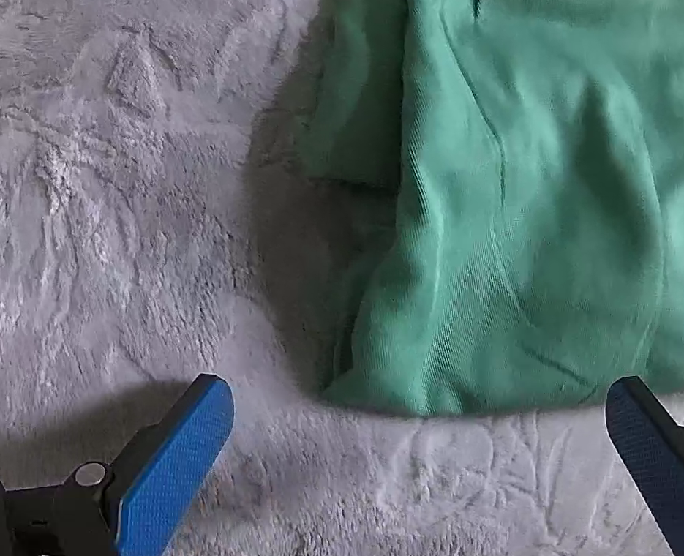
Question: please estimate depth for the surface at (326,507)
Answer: Roughly 14.6 cm.

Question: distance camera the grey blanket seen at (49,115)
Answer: That's 13.7 cm.

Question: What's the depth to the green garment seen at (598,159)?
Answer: Close to 16.1 cm.

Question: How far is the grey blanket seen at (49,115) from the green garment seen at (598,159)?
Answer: About 22.1 cm apart.

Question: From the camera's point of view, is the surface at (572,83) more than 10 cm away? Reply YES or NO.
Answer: YES

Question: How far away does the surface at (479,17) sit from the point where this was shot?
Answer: I'd say 16.2 cm.

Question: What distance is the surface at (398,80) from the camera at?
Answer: Maybe 14.3 cm.

